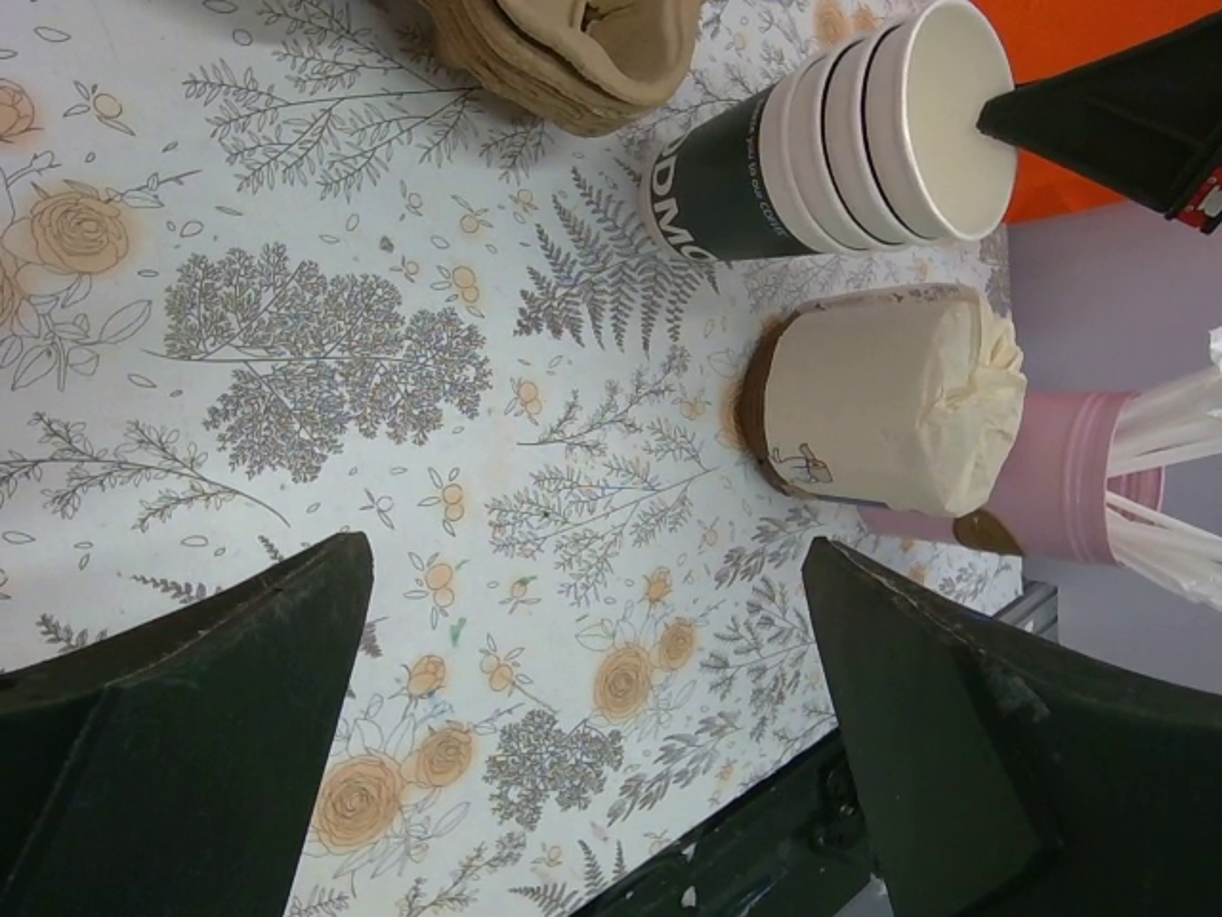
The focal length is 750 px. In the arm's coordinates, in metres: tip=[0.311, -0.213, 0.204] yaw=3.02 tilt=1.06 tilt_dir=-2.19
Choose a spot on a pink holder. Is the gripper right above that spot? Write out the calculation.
Pink holder: at (1045, 501)
Spot straight below the gripper: (288, 511)
Gap right in the picture ≈ 0.376 m
Gap up in the picture ≈ -0.001 m
Picture right, in the arm's axes = (cos(yaw), sin(yaw)) = (cos(3.02), sin(3.02)) = (-0.993, 0.121)
Picture up, in the arm's axes = (-sin(yaw), cos(yaw)) = (-0.121, -0.993)
Move = gap right × picture right + gap up × picture up = 0.376 × (-0.993, 0.121) + (-0.001) × (-0.121, -0.993) = (-0.373, 0.046) m
Target = tip + move = (0.311, -0.213) + (-0.373, 0.046) = (-0.062, -0.167) m
Distance to move = √((-0.373)² + 0.046²) = 0.376 m
Lined up (within 0.02 m)? 0.376 ≥ 0.02, so no
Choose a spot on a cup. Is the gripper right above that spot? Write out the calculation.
Cup: at (940, 65)
Spot straight below the gripper: (288, 511)
Gap right in the picture ≈ 0.190 m
Gap up in the picture ≈ 0.172 m
Picture right, in the arm's axes = (cos(yaw), sin(yaw)) = (cos(3.02), sin(3.02)) = (-0.993, 0.121)
Picture up, in the arm's axes = (-sin(yaw), cos(yaw)) = (-0.121, -0.993)
Move = gap right × picture right + gap up × picture up = 0.190 × (-0.993, 0.121) + 0.172 × (-0.121, -0.993) = (-0.209, -0.148) m
Target = tip + move = (0.311, -0.213) + (-0.209, -0.148) = (0.102, -0.361) m
Distance to move = √((-0.209)² + (-0.148)²) = 0.256 m
Lined up (within 0.02 m)? 0.256 ≥ 0.02, so no
